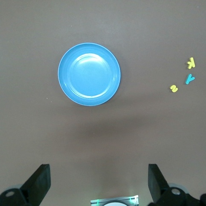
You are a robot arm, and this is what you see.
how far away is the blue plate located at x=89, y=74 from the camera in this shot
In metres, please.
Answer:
The camera is 0.543 m from the blue plate located at x=89, y=74.
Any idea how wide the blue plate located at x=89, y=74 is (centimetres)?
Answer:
It's about 19.9 cm across.
